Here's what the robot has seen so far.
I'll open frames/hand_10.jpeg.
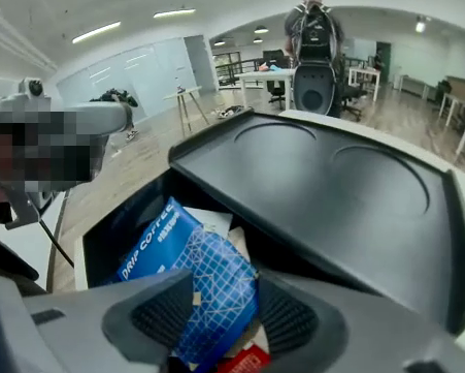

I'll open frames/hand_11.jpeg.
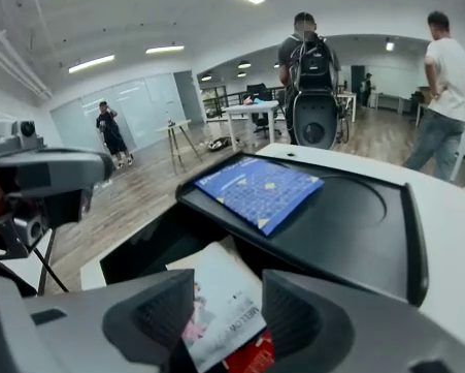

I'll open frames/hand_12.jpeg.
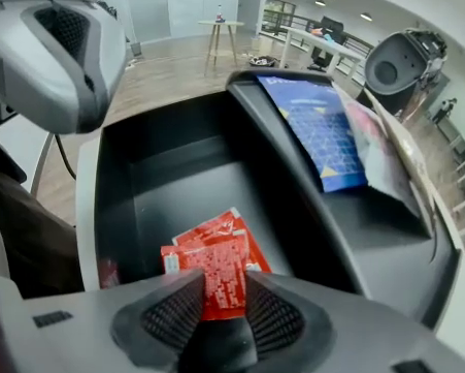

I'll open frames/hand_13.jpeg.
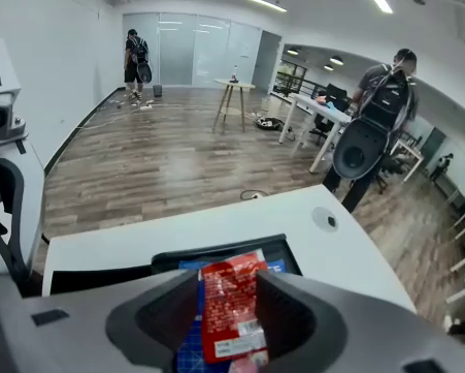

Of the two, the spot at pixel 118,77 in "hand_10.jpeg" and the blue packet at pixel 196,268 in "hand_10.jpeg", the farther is the spot at pixel 118,77 in "hand_10.jpeg".
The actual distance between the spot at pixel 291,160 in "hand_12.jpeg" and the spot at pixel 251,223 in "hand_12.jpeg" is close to 7 centimeters.
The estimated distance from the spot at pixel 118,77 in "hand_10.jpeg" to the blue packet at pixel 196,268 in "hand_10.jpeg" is 546 centimeters.
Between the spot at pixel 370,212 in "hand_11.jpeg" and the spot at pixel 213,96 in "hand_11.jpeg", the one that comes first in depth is the spot at pixel 370,212 in "hand_11.jpeg".
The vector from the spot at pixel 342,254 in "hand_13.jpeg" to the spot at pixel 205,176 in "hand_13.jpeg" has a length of 136 centimeters.
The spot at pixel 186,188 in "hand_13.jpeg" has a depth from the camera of 133 centimeters.
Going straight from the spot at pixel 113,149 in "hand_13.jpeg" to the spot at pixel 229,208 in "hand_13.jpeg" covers 196 centimeters.
